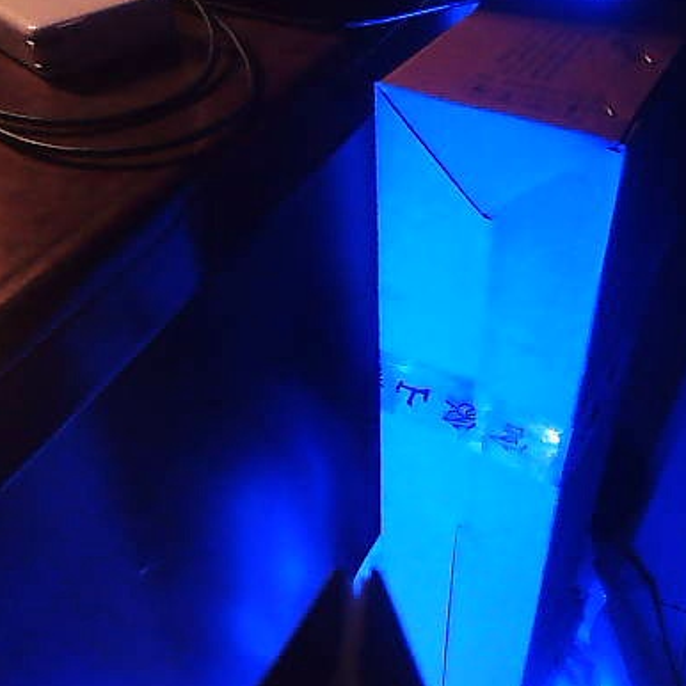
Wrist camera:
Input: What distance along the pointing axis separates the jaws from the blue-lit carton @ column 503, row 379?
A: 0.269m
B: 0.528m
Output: A
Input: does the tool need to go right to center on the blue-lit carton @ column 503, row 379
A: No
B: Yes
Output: B
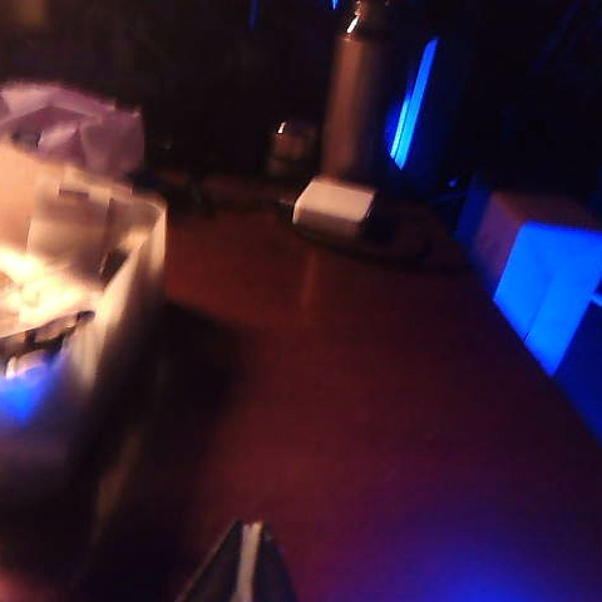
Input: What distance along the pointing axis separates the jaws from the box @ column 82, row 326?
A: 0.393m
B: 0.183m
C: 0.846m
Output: B
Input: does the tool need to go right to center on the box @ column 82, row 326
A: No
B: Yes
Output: A
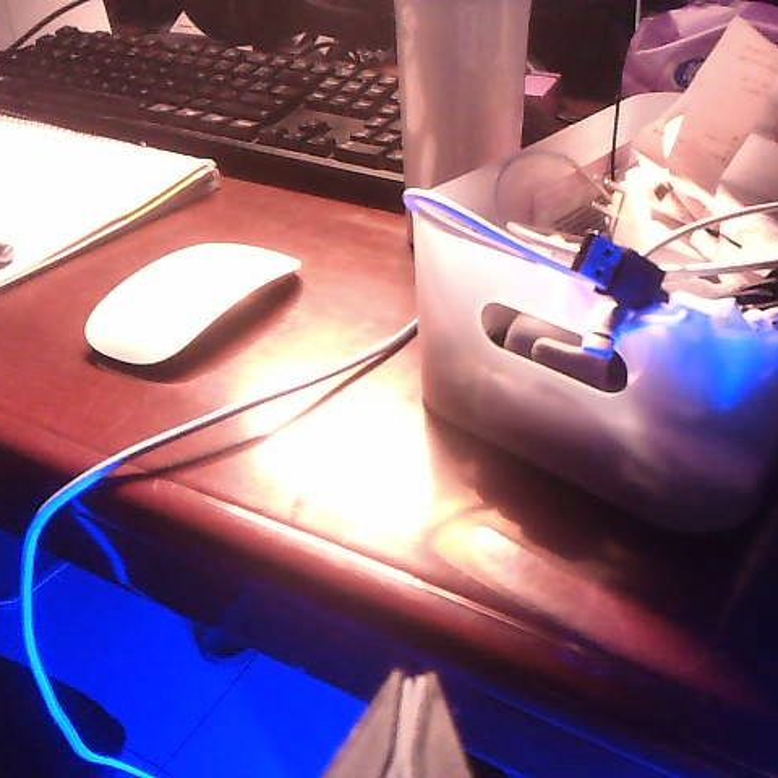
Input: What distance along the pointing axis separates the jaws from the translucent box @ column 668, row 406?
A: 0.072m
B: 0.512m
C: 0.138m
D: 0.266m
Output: C
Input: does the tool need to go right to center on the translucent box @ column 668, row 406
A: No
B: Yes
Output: B
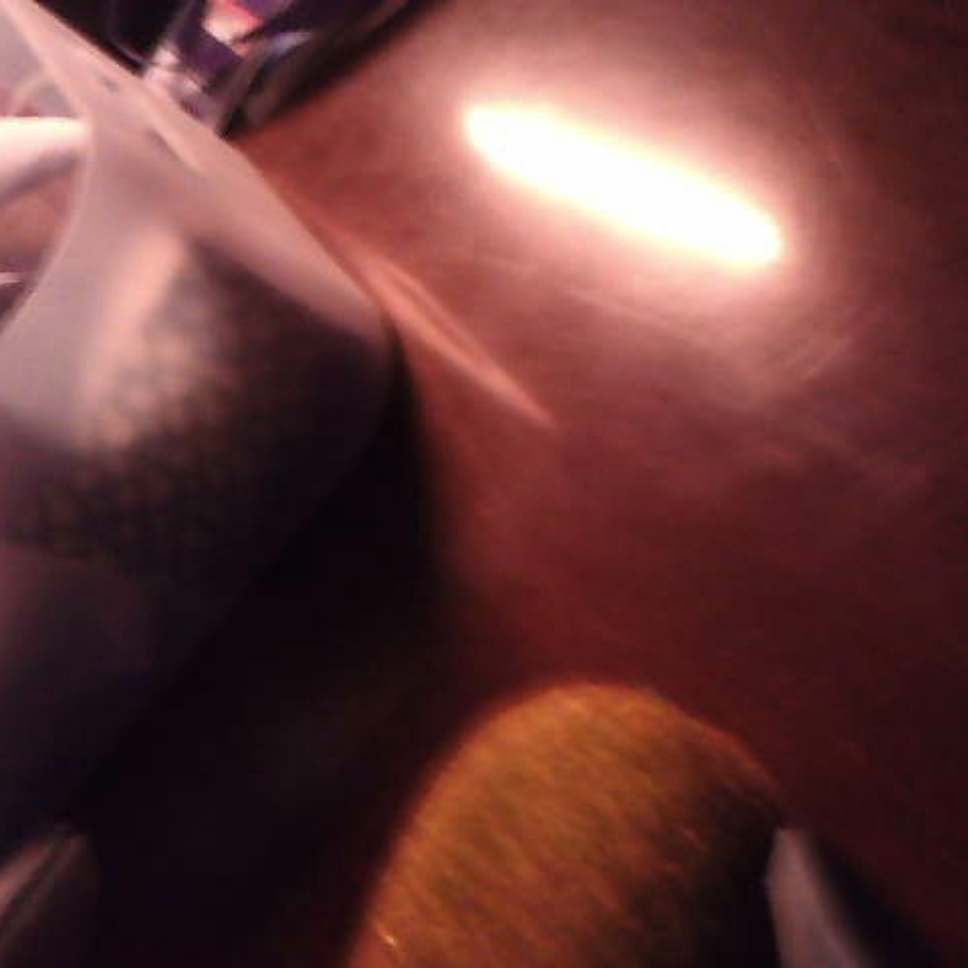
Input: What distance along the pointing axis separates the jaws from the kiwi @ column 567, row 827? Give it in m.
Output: 0.013m
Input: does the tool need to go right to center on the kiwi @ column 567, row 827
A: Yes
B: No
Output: A
